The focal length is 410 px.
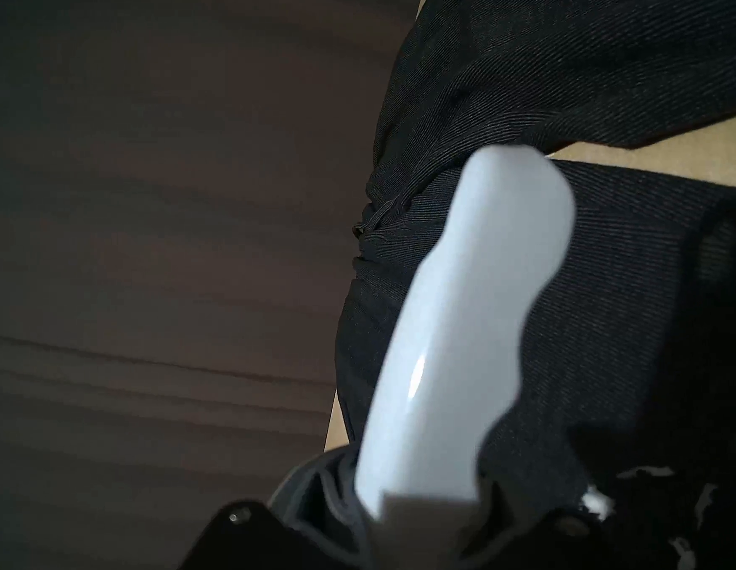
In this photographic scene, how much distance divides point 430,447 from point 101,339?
123.3cm

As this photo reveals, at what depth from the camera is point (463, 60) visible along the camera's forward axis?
0.26 m

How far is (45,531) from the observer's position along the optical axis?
3.660 ft

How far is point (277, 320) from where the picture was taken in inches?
45.54

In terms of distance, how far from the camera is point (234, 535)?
70mm

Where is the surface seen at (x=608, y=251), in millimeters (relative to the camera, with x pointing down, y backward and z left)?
(-12, -125, -78)

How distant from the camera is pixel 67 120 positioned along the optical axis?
3.136 feet

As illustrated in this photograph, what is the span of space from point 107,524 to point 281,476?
580 mm

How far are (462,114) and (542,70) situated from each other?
0.285 feet

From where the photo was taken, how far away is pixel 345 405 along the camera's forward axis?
1.363 feet

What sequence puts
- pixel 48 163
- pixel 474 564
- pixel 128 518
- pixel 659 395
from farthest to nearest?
pixel 128 518
pixel 48 163
pixel 659 395
pixel 474 564

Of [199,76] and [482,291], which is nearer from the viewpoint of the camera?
[482,291]

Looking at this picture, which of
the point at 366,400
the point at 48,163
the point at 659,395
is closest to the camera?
the point at 659,395

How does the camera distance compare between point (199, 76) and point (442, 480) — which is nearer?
point (442, 480)

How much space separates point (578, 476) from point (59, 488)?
59.50 inches

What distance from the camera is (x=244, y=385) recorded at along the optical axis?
115.8 centimetres

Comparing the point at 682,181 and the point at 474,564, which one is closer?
the point at 474,564

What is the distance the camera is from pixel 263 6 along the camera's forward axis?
3.160 feet

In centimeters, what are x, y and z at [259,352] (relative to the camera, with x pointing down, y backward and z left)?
(18.7, -116.0, 30.9)

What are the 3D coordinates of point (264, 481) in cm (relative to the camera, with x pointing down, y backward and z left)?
(60.9, -123.1, 33.3)

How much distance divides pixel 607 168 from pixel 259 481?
1.34 metres

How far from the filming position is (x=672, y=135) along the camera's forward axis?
0.11 metres

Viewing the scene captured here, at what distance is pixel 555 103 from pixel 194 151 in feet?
3.45
